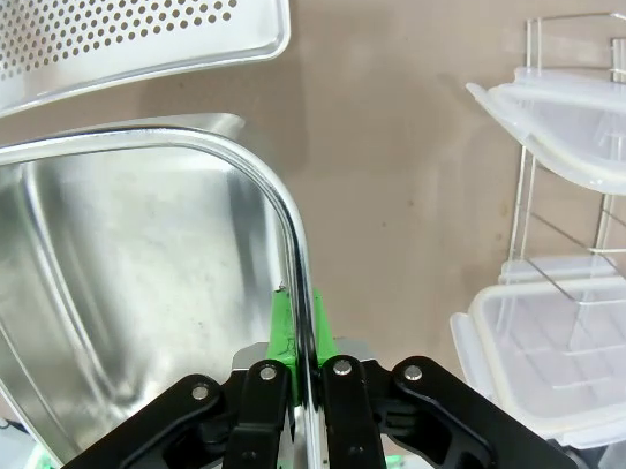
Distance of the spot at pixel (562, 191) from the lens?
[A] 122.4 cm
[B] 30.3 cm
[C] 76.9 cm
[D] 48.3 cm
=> [B] 30.3 cm
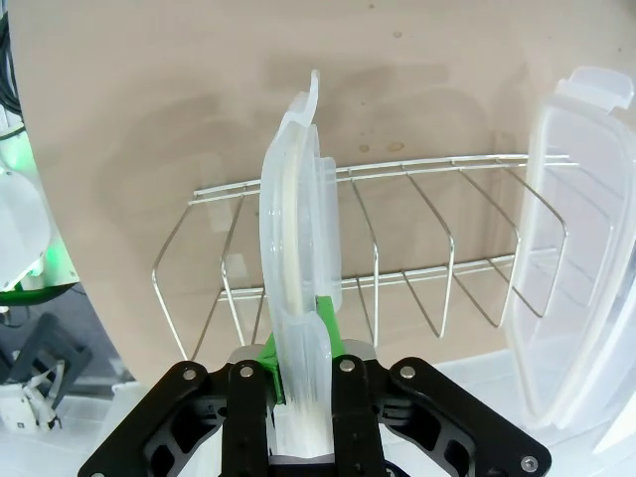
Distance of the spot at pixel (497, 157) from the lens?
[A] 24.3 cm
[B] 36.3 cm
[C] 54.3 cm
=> [A] 24.3 cm
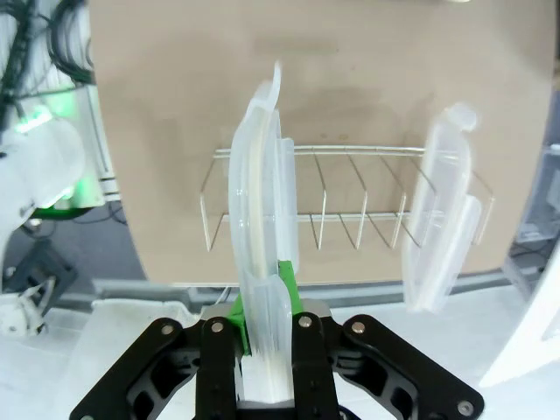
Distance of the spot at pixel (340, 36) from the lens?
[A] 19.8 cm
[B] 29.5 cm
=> [B] 29.5 cm
